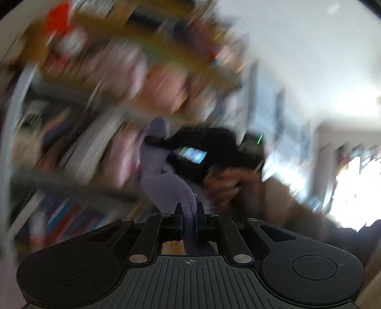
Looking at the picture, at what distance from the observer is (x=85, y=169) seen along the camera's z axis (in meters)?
0.441

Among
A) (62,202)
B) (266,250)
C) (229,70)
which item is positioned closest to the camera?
(266,250)

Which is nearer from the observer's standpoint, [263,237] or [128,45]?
[263,237]

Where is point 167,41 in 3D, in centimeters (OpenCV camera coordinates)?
(-9.2, -47.9, 57.4)

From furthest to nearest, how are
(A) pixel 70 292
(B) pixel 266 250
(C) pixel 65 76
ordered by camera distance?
(C) pixel 65 76 > (B) pixel 266 250 > (A) pixel 70 292

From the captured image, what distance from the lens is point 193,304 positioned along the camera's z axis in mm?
39

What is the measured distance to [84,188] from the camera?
53.7 cm

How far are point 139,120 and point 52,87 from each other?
1.104 feet

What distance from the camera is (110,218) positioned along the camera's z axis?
1.946 feet

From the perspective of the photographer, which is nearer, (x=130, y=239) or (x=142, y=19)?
(x=130, y=239)

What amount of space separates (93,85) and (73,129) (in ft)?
0.516

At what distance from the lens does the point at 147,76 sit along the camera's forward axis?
0.558 meters

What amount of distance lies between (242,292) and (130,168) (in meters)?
0.575

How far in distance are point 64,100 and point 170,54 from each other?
42.5 centimetres

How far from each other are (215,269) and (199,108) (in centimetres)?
70.7

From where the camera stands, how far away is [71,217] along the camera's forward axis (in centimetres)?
49.4

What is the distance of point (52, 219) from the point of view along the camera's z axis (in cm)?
44.6

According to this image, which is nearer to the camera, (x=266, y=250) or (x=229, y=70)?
(x=266, y=250)

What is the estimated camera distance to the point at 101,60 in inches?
17.92

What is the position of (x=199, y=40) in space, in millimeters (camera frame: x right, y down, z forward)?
(37, -559, 664)

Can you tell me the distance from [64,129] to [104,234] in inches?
22.03

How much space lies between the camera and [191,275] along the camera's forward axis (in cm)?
5.2

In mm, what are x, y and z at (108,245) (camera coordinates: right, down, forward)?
(-35, 35, 65)
